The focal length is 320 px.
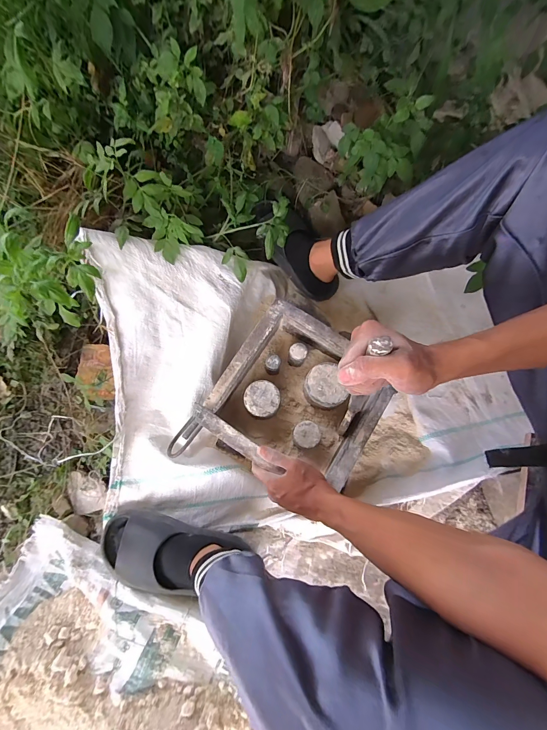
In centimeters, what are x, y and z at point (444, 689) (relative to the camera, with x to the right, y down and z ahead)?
(8.5, 16.2, 16.0)

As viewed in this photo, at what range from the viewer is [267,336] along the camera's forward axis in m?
0.53

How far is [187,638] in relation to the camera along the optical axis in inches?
19.96

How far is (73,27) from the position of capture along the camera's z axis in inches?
20.48

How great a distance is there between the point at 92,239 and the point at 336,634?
0.56m

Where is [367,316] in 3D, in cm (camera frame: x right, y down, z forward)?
(20.6, -10.6, 70.0)

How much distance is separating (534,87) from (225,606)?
1436 millimetres

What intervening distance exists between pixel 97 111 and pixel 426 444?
2.831 ft

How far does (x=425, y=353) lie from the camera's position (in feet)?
0.95

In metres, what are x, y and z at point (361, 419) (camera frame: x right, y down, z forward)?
(0.139, 0.086, 0.505)

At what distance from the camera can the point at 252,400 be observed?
0.51 meters

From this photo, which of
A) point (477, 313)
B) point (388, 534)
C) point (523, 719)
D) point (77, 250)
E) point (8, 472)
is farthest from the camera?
point (477, 313)

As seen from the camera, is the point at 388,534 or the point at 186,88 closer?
the point at 388,534

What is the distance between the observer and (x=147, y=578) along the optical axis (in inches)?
19.51

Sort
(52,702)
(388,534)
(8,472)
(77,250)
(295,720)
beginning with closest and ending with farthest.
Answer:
(295,720) < (388,534) < (77,250) < (52,702) < (8,472)

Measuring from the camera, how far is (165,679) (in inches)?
19.22

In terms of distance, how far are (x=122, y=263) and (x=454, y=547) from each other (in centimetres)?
55.4

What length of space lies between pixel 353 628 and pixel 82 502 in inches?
20.89

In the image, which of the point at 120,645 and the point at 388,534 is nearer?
the point at 388,534

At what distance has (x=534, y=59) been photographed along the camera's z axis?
2.362ft

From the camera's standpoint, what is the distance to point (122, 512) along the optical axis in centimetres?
55.6

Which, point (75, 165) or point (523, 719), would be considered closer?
point (523, 719)

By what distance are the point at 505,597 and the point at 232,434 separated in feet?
1.17
